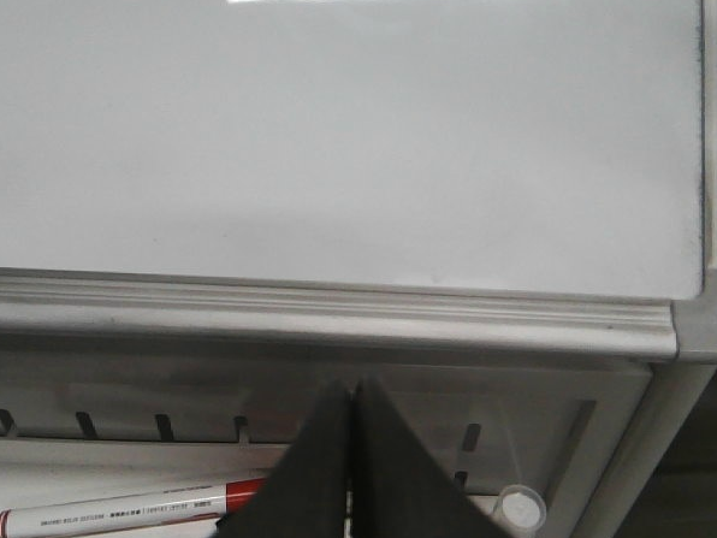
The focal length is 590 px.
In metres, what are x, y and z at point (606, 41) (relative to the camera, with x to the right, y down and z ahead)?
(0.087, -0.080, 0.208)

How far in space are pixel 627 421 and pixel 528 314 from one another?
121 millimetres

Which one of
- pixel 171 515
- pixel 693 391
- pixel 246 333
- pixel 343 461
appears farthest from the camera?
pixel 171 515

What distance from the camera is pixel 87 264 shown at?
19.7 centimetres

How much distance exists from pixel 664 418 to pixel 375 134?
0.178 meters

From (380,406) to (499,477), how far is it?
0.874 feet

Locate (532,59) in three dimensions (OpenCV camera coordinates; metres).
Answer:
(0.061, -0.073, 0.207)

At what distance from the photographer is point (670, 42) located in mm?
209

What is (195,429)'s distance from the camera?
320mm

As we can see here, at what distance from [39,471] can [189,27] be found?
0.789ft

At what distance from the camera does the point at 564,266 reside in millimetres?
200

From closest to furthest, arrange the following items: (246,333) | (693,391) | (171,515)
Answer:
(246,333) < (693,391) < (171,515)

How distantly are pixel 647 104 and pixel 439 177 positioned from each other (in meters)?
0.077

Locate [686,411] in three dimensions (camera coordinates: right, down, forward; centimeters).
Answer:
(14.0, 6.1, 25.5)

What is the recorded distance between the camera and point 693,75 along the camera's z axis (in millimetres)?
208

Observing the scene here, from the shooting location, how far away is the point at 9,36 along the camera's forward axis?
0.200 metres

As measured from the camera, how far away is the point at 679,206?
0.666 ft

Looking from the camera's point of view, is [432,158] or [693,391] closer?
[432,158]

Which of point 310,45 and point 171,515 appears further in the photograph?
point 171,515

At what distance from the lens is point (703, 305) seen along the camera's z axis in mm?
197

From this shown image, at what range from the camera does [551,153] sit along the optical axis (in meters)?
0.204

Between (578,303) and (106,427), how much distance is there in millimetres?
253

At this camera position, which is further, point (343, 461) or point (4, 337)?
point (4, 337)
